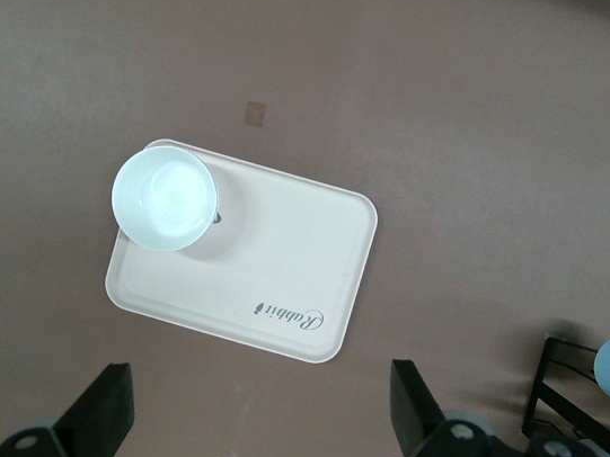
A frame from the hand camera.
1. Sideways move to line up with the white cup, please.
Left: 145 mm.
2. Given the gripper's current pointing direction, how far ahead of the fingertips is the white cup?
374 mm.
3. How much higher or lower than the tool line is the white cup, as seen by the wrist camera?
Up: 50 mm.
